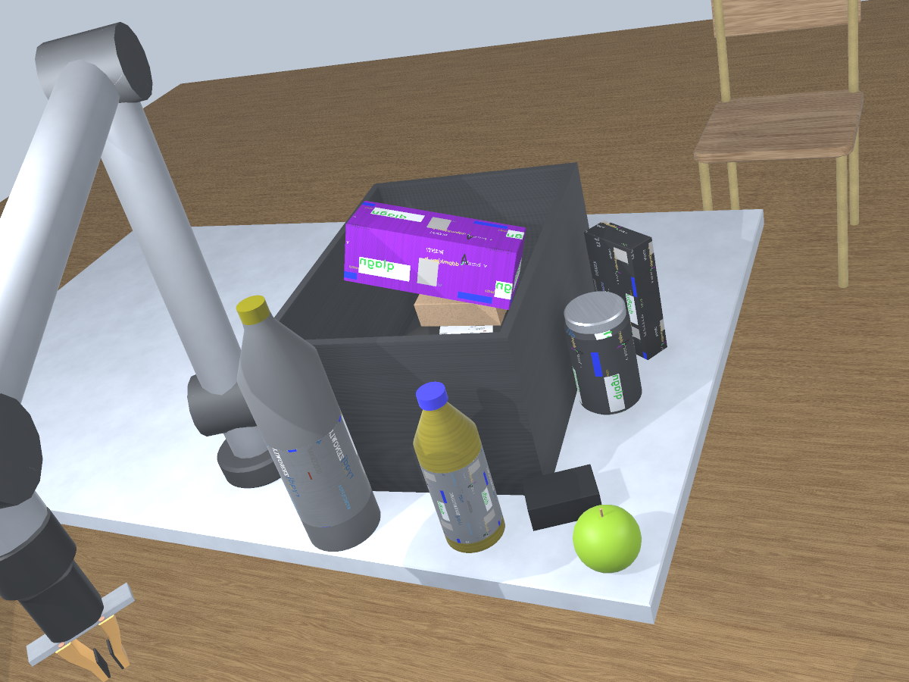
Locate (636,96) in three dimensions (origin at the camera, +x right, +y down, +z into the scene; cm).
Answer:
(87.9, -117.8, 445.3)

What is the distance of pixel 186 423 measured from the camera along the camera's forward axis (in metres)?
1.345

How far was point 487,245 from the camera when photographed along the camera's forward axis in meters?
1.064

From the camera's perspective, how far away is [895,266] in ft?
9.225

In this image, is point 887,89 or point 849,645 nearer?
point 849,645

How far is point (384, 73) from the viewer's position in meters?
5.798

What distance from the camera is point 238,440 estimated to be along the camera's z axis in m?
1.163

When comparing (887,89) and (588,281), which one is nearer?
(588,281)

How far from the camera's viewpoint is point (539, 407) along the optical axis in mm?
1022

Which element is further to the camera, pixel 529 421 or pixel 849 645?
pixel 849 645

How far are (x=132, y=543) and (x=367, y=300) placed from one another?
5.470ft

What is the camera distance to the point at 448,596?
2167 mm

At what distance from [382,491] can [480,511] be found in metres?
0.185

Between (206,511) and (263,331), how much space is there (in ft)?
1.166

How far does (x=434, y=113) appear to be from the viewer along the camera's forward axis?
4958mm

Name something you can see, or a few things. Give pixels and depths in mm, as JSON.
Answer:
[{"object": "bottle", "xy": [304, 430], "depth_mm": 956}]

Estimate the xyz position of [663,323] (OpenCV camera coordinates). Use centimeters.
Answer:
(27.0, -2.2, 119.3)

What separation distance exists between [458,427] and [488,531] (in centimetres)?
13.6
